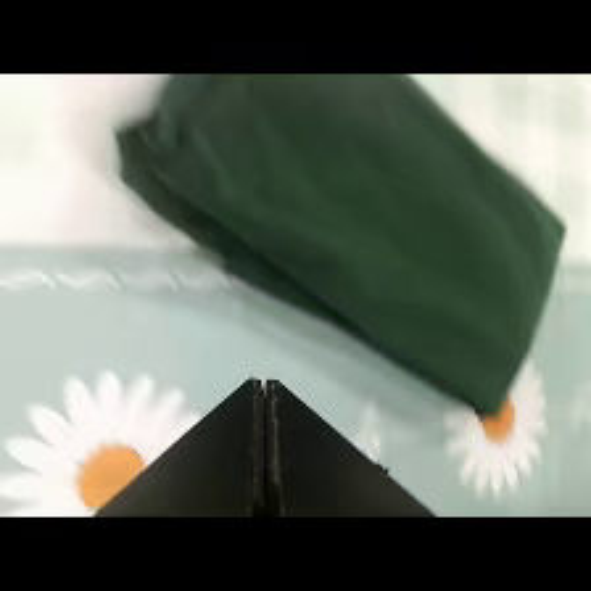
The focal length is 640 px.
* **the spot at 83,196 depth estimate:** 34.8 cm
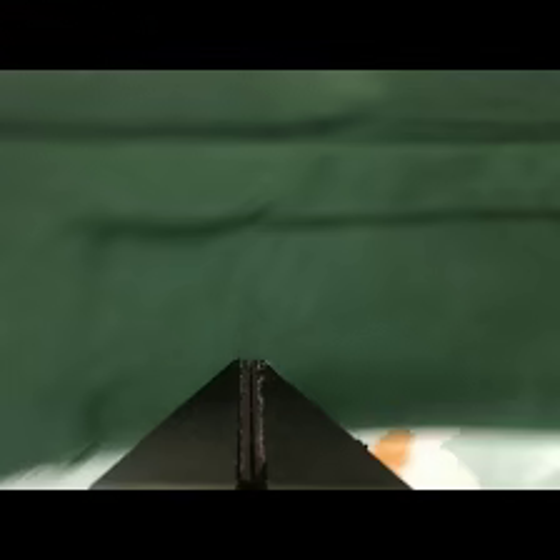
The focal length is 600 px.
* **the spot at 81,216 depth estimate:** 24.4 cm
